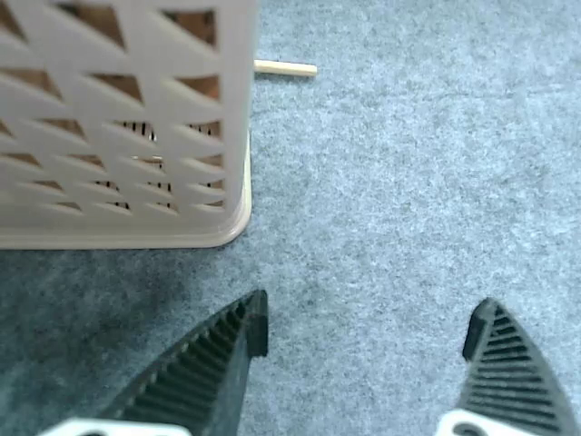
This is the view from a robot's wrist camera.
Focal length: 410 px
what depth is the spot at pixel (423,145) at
20.7cm
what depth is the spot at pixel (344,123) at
20.4cm
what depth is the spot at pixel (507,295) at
18.4cm
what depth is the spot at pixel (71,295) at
15.4cm
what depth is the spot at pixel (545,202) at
20.7cm
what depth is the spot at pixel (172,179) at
11.9cm
